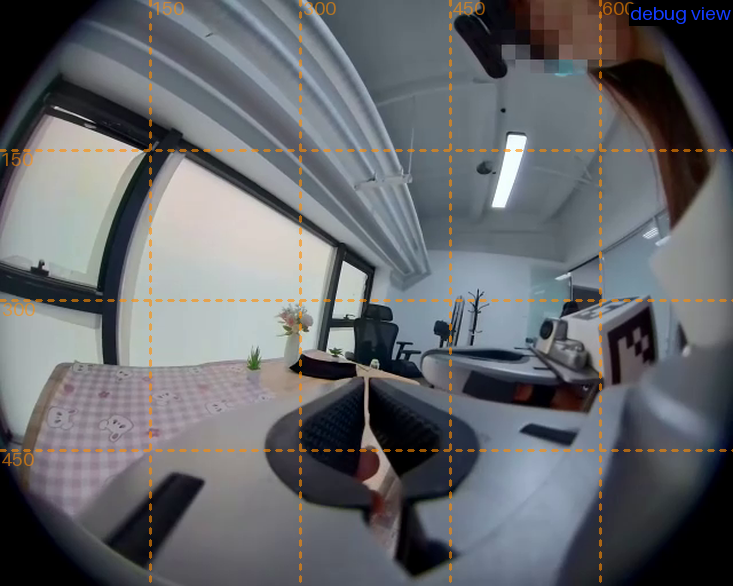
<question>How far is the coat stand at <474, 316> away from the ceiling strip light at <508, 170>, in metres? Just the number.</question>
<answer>2.22</answer>
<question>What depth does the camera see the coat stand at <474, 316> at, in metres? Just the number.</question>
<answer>2.65</answer>
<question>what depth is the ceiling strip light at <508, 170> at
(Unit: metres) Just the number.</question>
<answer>1.35</answer>
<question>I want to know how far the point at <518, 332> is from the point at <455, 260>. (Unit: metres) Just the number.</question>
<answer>1.77</answer>
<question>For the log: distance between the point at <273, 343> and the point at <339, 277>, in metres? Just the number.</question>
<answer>0.97</answer>
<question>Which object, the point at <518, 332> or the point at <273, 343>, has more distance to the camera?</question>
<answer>point at <518, 332></answer>
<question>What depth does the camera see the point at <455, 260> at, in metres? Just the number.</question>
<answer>3.15</answer>
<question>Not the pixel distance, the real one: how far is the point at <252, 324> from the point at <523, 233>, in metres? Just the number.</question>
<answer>4.45</answer>
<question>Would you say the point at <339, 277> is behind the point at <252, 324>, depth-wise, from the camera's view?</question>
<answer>Yes.</answer>
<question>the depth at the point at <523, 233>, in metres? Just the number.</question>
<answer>2.62</answer>
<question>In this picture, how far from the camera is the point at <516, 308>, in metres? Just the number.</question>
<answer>2.49</answer>
